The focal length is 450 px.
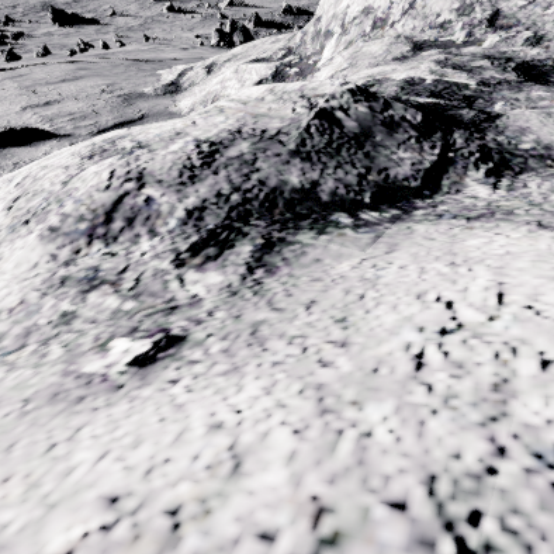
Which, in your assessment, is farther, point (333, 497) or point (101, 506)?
point (101, 506)

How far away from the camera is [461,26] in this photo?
12.8 feet

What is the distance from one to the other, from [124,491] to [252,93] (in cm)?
230

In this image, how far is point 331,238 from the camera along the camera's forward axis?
1.54m

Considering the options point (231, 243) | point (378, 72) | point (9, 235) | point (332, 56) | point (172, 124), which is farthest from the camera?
point (332, 56)

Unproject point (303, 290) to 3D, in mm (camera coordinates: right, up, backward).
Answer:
(78, -43, -1265)

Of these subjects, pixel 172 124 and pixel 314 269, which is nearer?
pixel 314 269

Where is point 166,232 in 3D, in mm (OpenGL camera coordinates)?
(-382, 143, -1719)

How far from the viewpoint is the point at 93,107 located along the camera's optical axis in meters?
6.52

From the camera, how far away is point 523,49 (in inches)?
131

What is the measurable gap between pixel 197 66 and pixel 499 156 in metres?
7.12

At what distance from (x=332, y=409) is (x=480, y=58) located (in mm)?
3408

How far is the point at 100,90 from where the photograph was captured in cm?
767

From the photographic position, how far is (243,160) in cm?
200

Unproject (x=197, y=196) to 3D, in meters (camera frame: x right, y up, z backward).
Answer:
(-0.29, 0.29, -1.84)

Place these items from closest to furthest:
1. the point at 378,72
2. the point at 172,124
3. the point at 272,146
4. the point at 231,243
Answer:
the point at 231,243, the point at 272,146, the point at 172,124, the point at 378,72

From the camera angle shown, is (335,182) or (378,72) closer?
(335,182)

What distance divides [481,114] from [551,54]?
4.26 ft

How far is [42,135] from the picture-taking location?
17.4ft

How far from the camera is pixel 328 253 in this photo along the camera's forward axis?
1.46m

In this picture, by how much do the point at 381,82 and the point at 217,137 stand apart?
1513 millimetres

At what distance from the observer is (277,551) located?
1.78 feet

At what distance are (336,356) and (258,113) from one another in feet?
5.72
